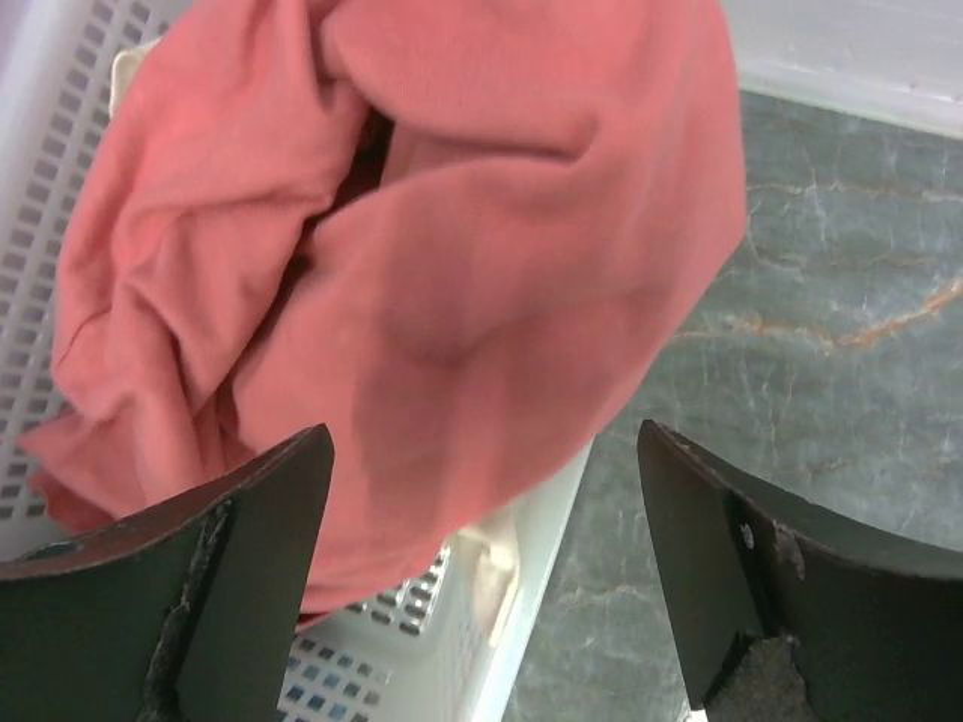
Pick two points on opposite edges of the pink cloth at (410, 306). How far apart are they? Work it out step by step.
True size ≈ 18.9 cm
Opposite edges: (57, 306), (691, 306)
Size in the image = 691 − 57 = 634 px
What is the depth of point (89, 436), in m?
0.240
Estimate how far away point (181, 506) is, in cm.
9.2
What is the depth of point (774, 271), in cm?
29.0
